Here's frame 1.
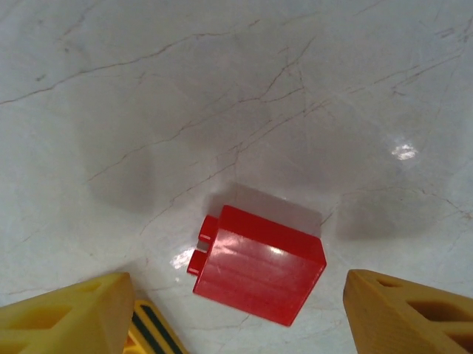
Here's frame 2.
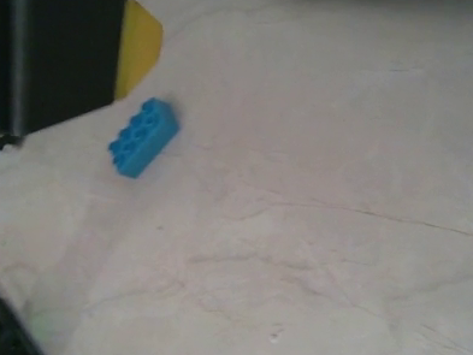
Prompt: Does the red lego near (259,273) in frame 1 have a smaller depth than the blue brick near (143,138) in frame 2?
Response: Yes

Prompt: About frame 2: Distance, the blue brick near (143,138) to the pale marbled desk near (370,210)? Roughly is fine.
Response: 194 mm

